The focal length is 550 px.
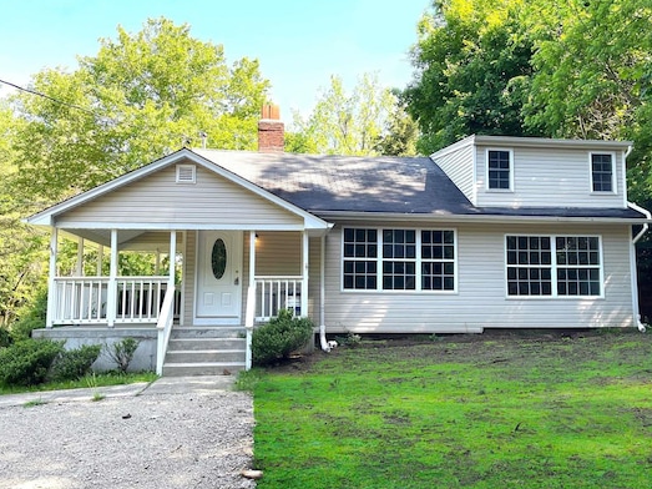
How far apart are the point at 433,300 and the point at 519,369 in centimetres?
411

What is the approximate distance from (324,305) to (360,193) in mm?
2881

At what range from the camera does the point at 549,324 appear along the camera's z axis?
41.8 ft

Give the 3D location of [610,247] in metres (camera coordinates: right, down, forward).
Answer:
(6.87, 0.08, 12.98)

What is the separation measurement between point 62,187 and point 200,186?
1756 cm

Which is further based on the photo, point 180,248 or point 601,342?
point 180,248

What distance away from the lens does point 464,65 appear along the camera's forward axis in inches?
921

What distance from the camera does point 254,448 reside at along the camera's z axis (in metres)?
4.86

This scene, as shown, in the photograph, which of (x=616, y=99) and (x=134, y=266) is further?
(x=134, y=266)

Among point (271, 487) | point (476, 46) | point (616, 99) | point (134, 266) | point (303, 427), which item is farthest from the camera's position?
point (134, 266)

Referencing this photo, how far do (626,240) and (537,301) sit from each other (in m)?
2.72

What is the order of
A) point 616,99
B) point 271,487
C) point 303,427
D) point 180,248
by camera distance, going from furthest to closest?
point 616,99 > point 180,248 > point 303,427 > point 271,487

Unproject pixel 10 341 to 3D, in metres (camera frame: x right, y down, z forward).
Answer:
(-5.91, 1.81, 10.46)

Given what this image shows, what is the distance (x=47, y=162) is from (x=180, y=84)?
730 cm

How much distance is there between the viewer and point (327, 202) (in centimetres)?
1252

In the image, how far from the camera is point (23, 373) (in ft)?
28.8

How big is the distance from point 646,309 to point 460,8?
1568cm

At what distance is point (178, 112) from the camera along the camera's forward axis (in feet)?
91.5

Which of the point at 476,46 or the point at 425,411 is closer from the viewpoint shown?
the point at 425,411

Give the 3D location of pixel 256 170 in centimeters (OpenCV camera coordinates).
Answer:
(-181, -193, 1430)

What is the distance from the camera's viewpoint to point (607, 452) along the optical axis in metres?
4.44

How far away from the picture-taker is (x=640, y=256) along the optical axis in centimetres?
1523

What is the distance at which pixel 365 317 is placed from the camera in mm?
12406
